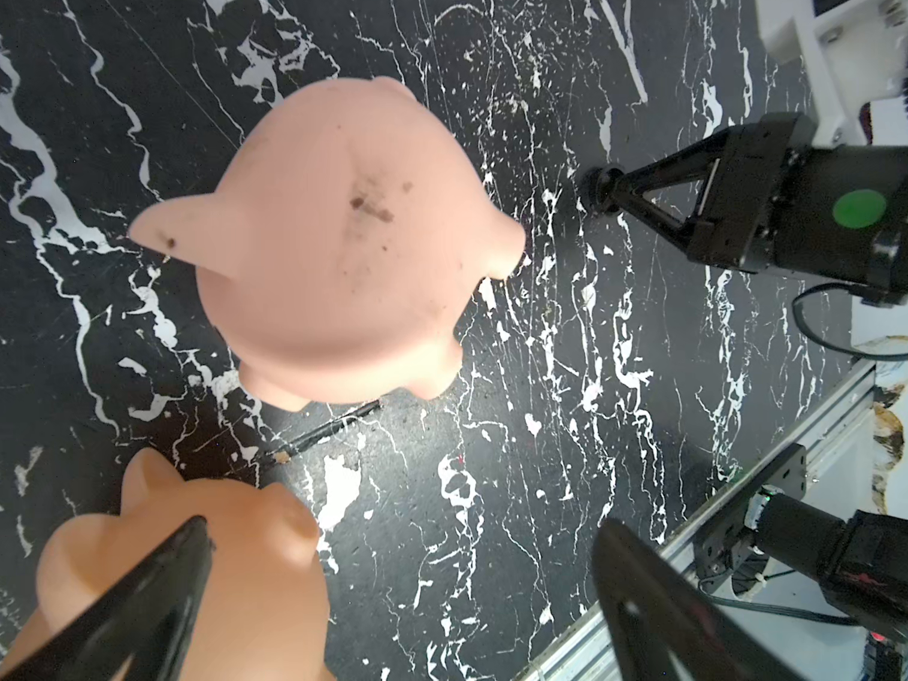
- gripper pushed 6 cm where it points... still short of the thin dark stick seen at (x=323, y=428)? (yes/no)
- Yes.
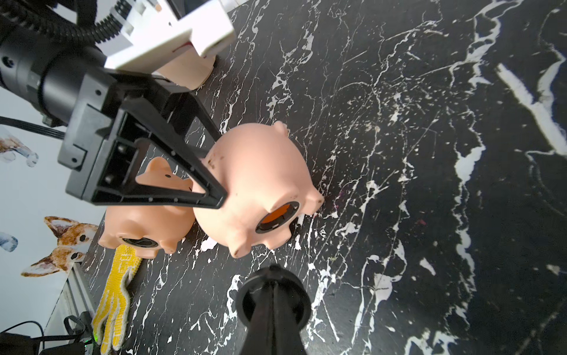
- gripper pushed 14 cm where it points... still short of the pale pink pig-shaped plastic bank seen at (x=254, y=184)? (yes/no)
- No.
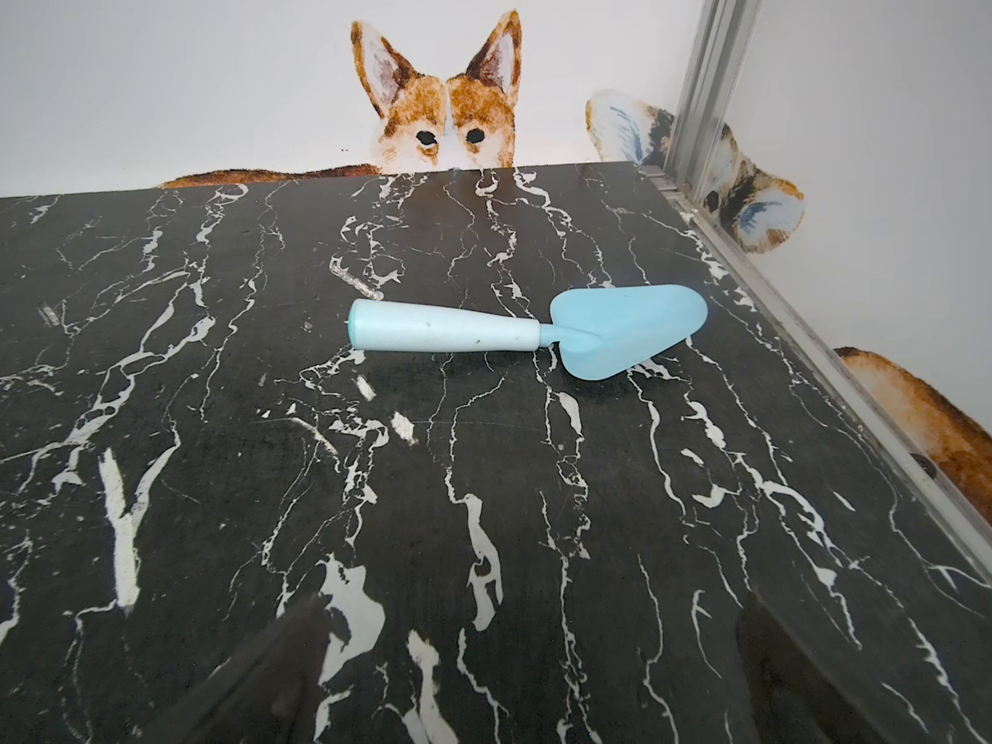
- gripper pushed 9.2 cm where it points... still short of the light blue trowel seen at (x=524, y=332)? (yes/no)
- Yes.
